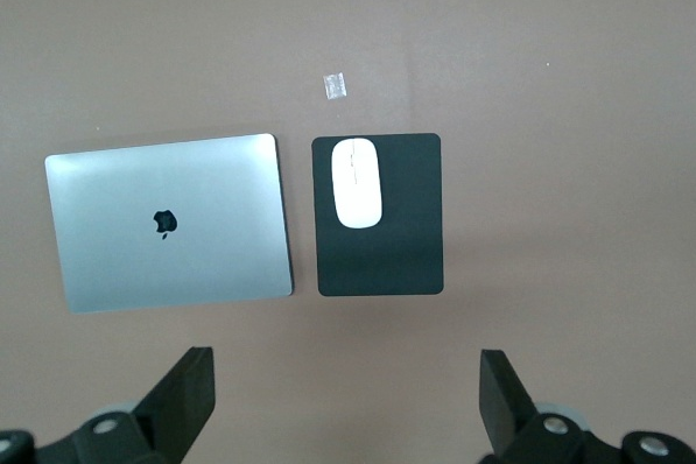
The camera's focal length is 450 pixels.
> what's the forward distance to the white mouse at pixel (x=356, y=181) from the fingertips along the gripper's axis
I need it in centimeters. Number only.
40.3
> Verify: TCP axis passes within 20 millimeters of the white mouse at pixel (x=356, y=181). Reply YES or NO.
NO
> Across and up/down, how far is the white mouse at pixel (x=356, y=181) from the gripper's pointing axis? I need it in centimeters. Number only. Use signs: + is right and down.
-1.6, -3.7
